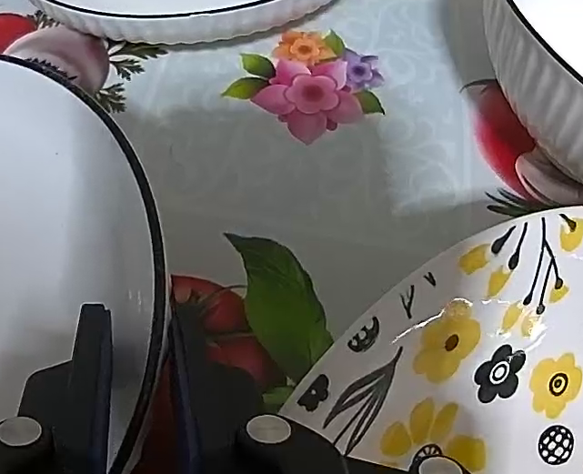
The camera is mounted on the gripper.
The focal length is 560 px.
What is the depth value of the table at x=405, y=139? A rough figure will do.
0.20m

How far into the scene is pixel x=576, y=122, counting from the camera? A rough figure will do.
0.14m

please estimate depth for pixel x=440, y=403
A rough figure will do.
0.14m

How far into the scene is pixel x=246, y=94, counting from the camera? A rough figure will do.
0.21m

Less than 0.3m from the camera: is that where pixel x=466, y=378 is?
yes

Is distance camera to pixel x=327, y=456 smaller than 0.06m?
no

What's the camera depth reading for pixel x=216, y=47? A rough figure will do.
0.22m

